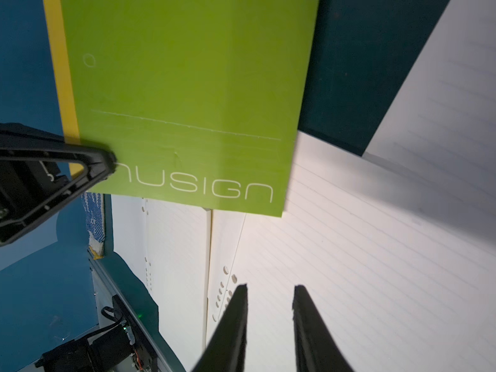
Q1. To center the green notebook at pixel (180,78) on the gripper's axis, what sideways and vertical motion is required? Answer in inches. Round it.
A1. Left 2 inches, up 3 inches.

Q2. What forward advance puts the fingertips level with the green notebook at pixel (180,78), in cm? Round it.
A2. Roughly 8 centimeters.

